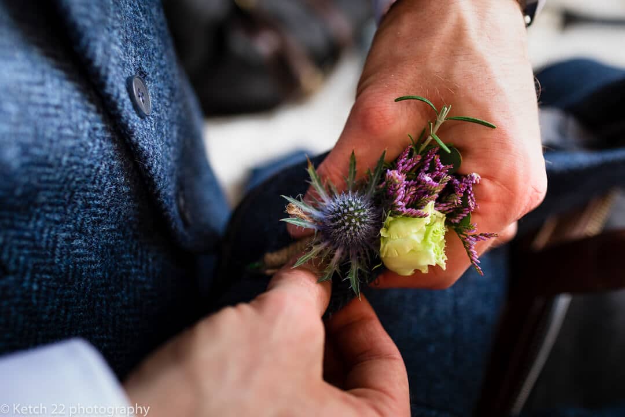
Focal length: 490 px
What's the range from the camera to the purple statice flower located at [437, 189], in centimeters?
18.5 cm.
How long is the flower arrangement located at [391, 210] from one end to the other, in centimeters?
10.2 cm.
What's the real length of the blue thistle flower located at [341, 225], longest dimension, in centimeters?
5.6 cm.
